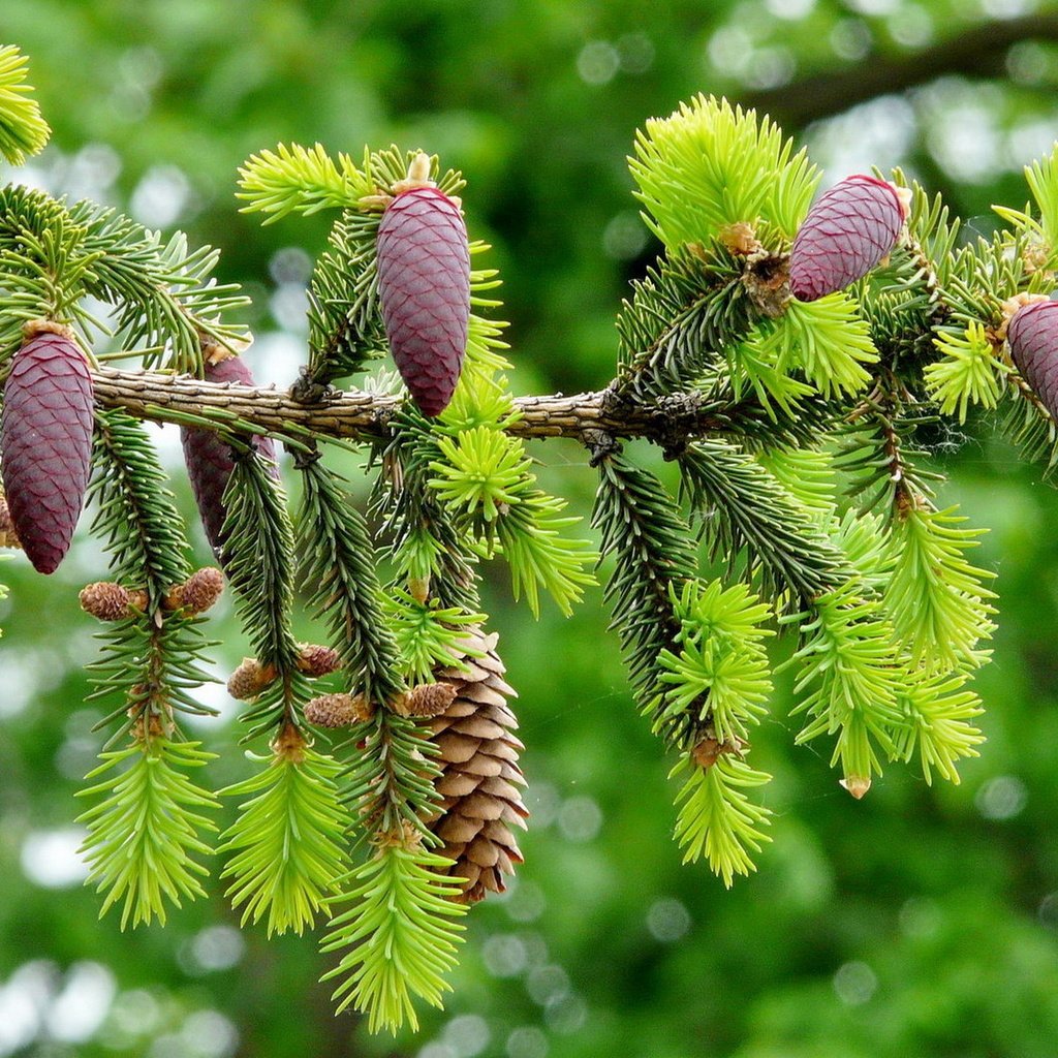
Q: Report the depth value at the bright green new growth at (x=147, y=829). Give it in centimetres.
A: 59.7 cm.
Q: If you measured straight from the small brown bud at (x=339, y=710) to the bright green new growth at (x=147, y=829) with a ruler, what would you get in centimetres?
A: 7.2 cm.
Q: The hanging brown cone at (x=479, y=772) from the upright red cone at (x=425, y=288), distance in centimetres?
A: 16.1 cm.
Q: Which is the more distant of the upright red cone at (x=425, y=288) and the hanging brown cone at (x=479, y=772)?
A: The hanging brown cone.
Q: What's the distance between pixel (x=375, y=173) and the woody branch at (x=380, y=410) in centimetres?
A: 7.3 cm.
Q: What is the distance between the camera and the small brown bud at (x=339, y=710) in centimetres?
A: 57.7 cm.
